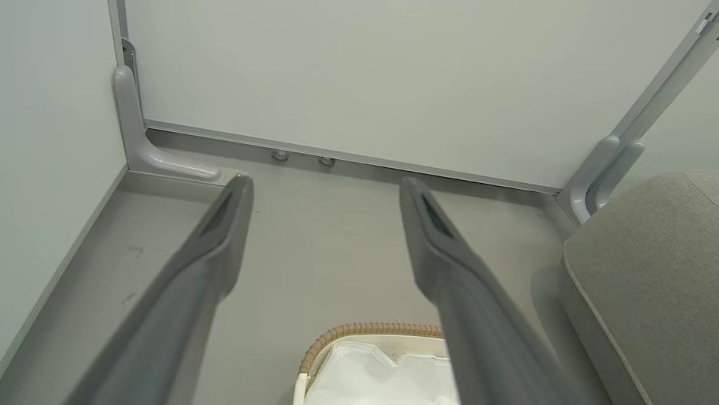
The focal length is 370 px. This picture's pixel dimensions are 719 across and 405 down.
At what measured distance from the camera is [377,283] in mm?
656

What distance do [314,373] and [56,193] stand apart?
1.166ft

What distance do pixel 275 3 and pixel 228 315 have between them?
48.7 cm

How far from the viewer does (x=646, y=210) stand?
0.542m

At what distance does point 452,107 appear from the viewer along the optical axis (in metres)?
0.710

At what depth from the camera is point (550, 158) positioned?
829 millimetres

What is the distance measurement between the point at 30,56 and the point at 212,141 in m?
0.502

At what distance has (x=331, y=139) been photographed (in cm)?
73.4

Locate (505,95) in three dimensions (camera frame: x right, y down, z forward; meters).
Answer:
(0.276, -0.204, 0.704)

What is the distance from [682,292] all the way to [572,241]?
19.3 centimetres

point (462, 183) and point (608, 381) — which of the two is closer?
point (608, 381)

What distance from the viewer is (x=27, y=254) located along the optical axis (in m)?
0.345

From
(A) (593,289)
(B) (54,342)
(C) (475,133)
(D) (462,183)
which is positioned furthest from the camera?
(D) (462,183)

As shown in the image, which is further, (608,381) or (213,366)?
(608,381)

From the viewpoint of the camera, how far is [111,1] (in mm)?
405

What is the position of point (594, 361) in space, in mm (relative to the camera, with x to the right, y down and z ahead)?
(359, 243, 611)

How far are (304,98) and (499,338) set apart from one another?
2.123 feet

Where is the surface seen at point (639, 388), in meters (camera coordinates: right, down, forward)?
(0.361, 0.240, 0.517)

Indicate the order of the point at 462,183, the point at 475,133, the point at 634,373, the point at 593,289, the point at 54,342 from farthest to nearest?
the point at 462,183 → the point at 475,133 → the point at 593,289 → the point at 634,373 → the point at 54,342

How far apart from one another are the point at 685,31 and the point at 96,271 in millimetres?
1065

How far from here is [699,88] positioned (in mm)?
740

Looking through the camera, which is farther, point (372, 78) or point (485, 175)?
point (485, 175)

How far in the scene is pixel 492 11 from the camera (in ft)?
1.933
